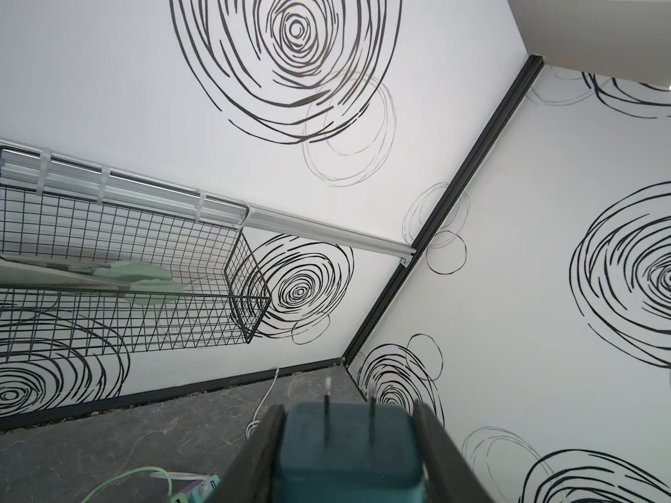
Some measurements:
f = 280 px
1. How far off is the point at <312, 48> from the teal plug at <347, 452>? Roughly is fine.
47 centimeters
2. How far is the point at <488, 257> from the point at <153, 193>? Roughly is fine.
70 centimeters
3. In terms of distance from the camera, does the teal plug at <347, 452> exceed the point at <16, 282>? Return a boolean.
false
